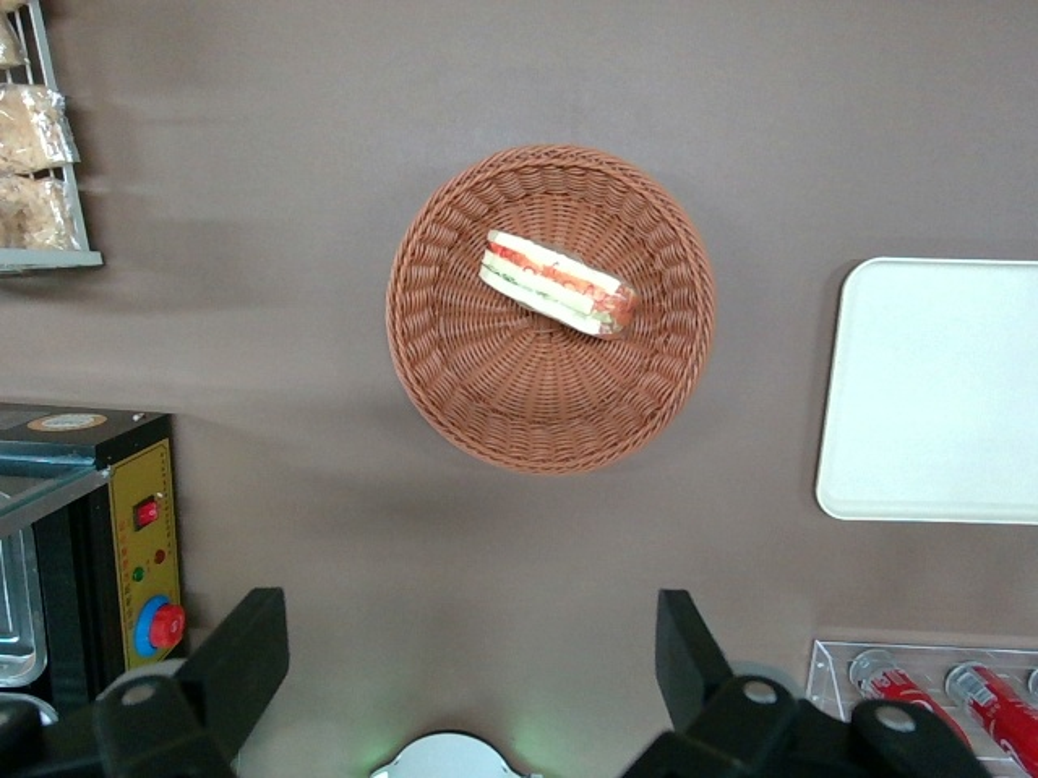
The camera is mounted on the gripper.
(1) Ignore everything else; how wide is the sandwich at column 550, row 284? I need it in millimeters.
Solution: Best guess: 50 mm.
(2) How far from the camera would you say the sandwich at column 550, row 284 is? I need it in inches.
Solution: Looks like 20.3 in.
